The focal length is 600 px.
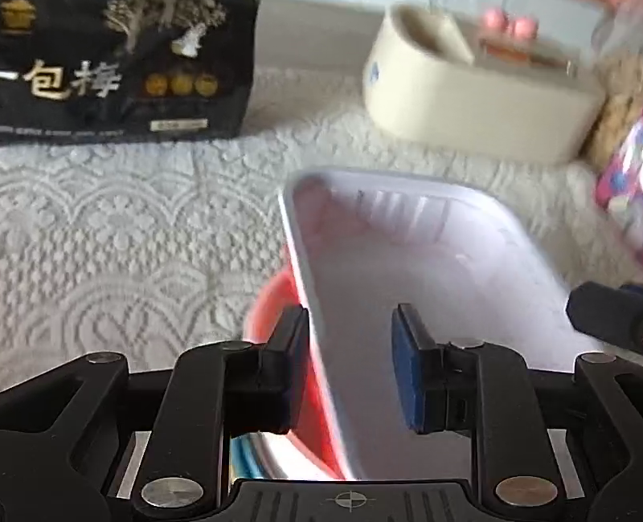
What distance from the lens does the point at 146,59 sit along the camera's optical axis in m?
0.430

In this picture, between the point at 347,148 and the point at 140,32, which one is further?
the point at 347,148

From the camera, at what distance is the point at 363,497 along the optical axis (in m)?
0.065

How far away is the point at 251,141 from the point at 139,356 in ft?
0.780

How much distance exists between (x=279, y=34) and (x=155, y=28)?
1.175m

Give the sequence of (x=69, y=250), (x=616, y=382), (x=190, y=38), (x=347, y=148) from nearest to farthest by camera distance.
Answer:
(x=616, y=382)
(x=69, y=250)
(x=190, y=38)
(x=347, y=148)

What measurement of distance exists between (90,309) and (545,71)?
0.473 metres

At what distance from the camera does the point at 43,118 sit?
417mm

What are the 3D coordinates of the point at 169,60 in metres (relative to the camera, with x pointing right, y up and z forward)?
(-0.119, 0.153, 0.438)

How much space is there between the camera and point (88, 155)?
17.74 inches

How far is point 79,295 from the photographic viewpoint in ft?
1.210

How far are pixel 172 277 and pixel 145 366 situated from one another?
0.074 m

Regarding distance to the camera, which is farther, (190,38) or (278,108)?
(278,108)

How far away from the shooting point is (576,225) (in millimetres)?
561

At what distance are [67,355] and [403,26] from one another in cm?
41.3

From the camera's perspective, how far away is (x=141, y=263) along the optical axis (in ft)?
1.313

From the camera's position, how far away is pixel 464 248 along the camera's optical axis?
27.2 centimetres

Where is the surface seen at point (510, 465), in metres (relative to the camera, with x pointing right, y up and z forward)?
(0.023, -0.026, 0.069)

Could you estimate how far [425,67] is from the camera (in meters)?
0.507

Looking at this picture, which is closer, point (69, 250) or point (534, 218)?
point (69, 250)

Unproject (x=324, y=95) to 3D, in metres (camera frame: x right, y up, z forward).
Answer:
(0.002, 0.167, 0.595)

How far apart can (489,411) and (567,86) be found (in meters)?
0.546

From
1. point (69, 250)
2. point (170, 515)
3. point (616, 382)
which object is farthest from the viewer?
point (69, 250)
